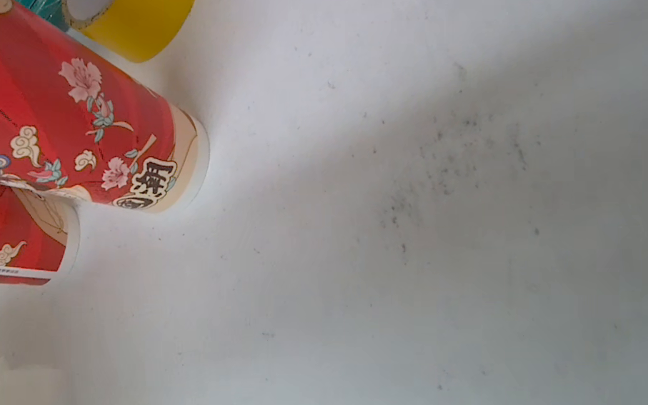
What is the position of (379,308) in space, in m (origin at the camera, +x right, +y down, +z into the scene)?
(0.019, 0.039, 0.201)

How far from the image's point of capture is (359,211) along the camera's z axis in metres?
0.214

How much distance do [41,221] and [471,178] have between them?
25.6 centimetres

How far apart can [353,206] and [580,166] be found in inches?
3.03

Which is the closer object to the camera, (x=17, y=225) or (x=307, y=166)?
(x=307, y=166)

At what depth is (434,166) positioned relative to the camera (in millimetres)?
204

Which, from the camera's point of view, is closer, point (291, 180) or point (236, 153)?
point (291, 180)

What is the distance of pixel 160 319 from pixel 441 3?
0.197 metres

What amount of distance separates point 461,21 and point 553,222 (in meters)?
0.081

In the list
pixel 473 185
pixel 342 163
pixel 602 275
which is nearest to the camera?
pixel 602 275

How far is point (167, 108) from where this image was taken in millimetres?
244

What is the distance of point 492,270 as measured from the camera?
0.187 meters

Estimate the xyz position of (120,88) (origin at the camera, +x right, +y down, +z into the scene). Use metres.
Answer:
(-0.095, -0.051, 0.211)

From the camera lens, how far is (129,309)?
26.9 cm

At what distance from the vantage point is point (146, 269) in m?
0.270

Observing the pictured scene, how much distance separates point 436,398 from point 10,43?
0.647 ft

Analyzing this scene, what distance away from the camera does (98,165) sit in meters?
0.205

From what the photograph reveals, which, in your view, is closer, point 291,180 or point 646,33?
point 646,33

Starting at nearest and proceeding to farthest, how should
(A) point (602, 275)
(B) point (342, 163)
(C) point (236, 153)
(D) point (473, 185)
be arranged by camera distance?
(A) point (602, 275), (D) point (473, 185), (B) point (342, 163), (C) point (236, 153)

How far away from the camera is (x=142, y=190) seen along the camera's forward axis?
23.4 cm

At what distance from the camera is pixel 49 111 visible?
0.174 metres

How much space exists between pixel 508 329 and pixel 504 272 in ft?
0.058

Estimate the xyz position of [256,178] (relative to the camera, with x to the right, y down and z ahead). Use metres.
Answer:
(-0.035, -0.011, 0.244)
